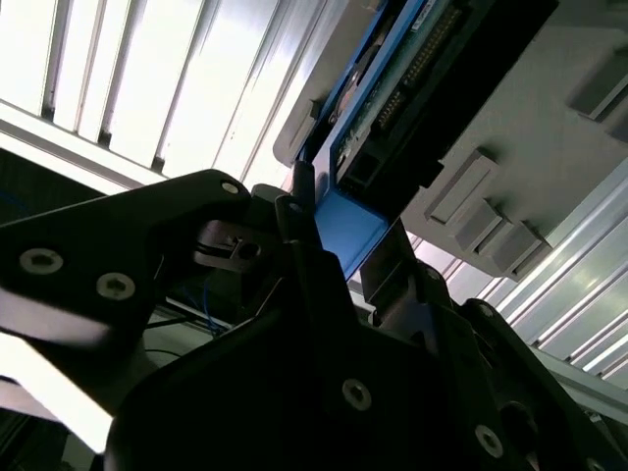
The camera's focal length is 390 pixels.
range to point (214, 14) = 0.231 m.
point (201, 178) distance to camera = 0.105 m.
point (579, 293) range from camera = 0.319 m.
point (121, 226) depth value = 0.079 m.
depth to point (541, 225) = 0.282 m.
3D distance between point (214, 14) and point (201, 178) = 0.173 m.
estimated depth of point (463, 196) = 0.267 m.
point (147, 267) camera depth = 0.073 m.
